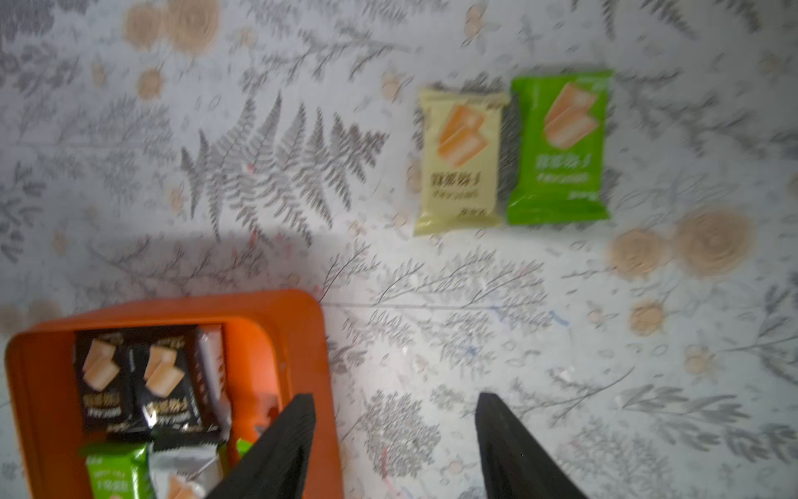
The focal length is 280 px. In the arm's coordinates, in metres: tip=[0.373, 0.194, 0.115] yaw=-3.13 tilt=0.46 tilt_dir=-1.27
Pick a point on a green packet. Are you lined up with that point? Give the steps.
Green packet: at (563, 101)
Spot straight below the gripper: (416, 324)
Error right in the picture: about 0.082 m
Error up in the picture: about 0.127 m
Picture right, in the arm's axes = (cos(yaw), sin(yaw)) = (cos(-3.13), sin(-3.13)) = (-1.000, -0.012)
Picture up, in the arm's axes = (-sin(yaw), cos(yaw)) = (0.012, -1.000)
Move = error right * picture right + error up * picture up = 0.082 * (-1.000, -0.012) + 0.127 * (0.012, -1.000) = (-0.080, -0.128) m
Target = tip + move = (0.373, 0.194) + (-0.080, -0.128) = (0.293, 0.066) m
Length of the move = sqrt((-0.080)^2 + (-0.128)^2) = 0.151 m
Lined up (within 0.02 m)? 0.151 >= 0.02, so no
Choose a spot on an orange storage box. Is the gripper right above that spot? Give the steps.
Orange storage box: at (275, 344)
Spot straight below the gripper: (416, 324)
Error right in the picture: about -0.071 m
Error up in the picture: about 0.002 m
Picture right, in the arm's axes = (cos(yaw), sin(yaw)) = (cos(-3.13), sin(-3.13)) = (-1.000, -0.012)
Picture up, in the arm's axes = (-sin(yaw), cos(yaw)) = (0.012, -1.000)
Move = error right * picture right + error up * picture up = -0.071 * (-1.000, -0.012) + 0.002 * (0.012, -1.000) = (0.071, -0.001) m
Target = tip + move = (0.373, 0.194) + (0.071, -0.001) = (0.444, 0.193) m
Length of the move = sqrt(0.071^2 + (-0.001)^2) = 0.071 m
Lined up (within 0.02 m)? 0.071 >= 0.02, so no
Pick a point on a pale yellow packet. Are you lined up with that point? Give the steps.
Pale yellow packet: at (461, 117)
Spot straight below the gripper: (416, 324)
Error right in the picture: about 0.027 m
Error up in the picture: about 0.122 m
Picture right, in the arm's axes = (cos(yaw), sin(yaw)) = (cos(-3.13), sin(-3.13)) = (-1.000, -0.012)
Picture up, in the arm's axes = (-sin(yaw), cos(yaw)) = (0.012, -1.000)
Move = error right * picture right + error up * picture up = 0.027 * (-1.000, -0.012) + 0.122 * (0.012, -1.000) = (-0.026, -0.122) m
Target = tip + move = (0.373, 0.194) + (-0.026, -0.122) = (0.347, 0.072) m
Length of the move = sqrt((-0.026)^2 + (-0.122)^2) = 0.125 m
Lined up (within 0.02 m)? 0.125 >= 0.02, so no
